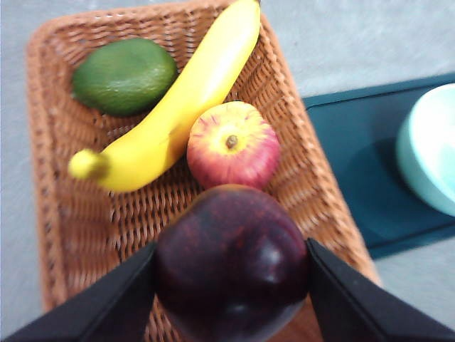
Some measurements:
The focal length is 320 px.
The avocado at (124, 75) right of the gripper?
No.
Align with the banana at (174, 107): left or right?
Left.
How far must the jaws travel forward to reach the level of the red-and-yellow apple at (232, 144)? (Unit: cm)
Around 11.3 cm.
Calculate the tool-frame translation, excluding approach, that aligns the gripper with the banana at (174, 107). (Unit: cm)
4.7 cm to the left and 2.9 cm up.
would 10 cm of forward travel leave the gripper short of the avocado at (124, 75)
Yes.
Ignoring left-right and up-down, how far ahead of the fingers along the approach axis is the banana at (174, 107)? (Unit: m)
Around 0.150 m.
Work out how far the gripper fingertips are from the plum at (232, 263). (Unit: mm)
Around 25 mm.
